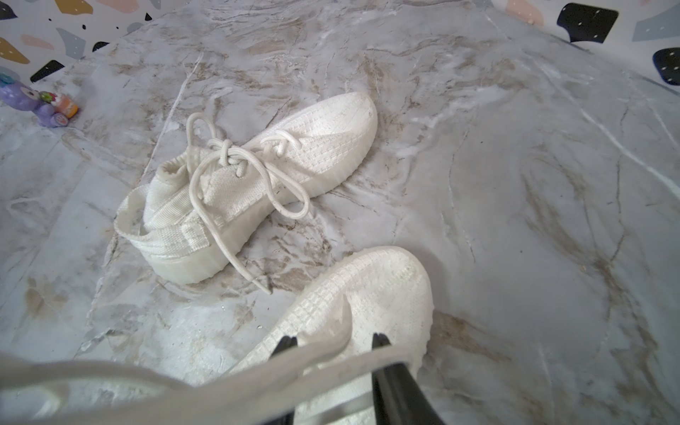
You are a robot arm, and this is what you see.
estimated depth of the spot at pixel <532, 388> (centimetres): 16
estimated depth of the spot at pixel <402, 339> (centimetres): 15
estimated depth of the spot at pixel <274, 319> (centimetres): 19
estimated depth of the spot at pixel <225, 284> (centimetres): 21
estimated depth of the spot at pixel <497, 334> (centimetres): 17
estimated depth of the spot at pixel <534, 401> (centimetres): 15
